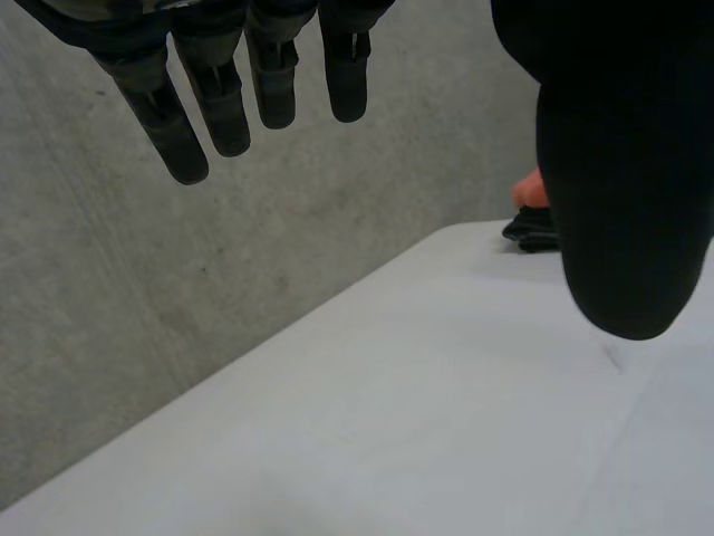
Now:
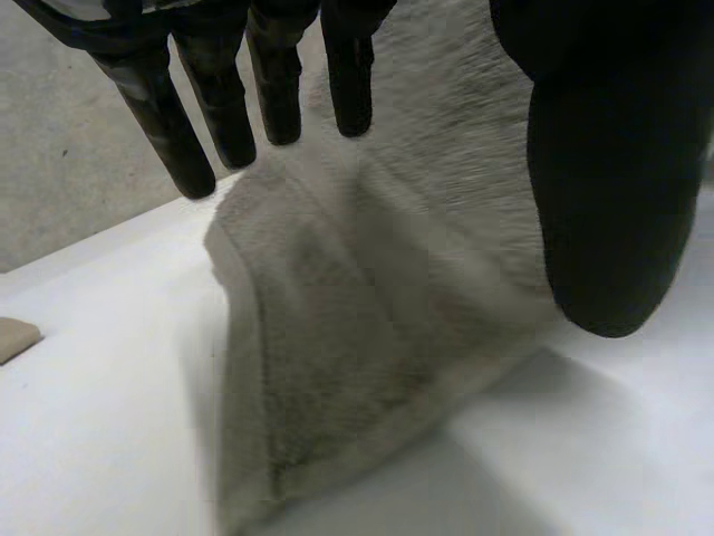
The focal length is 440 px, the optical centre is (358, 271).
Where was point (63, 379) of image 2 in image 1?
out of view
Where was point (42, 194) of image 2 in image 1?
out of view
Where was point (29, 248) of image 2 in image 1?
out of view
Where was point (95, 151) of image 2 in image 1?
[22, 415]
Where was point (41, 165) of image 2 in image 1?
out of view
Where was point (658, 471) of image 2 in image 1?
out of view
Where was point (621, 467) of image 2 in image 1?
out of view
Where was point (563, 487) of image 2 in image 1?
out of view
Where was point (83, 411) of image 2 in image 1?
out of view
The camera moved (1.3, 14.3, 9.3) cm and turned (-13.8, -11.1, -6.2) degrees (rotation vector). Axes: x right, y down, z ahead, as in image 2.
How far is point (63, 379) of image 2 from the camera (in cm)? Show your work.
Match in image 1: out of view, so can't triangulate
Depth ≈ 20.8 cm
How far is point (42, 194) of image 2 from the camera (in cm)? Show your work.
Match in image 1: out of view, so can't triangulate
Depth ≈ 51.6 cm
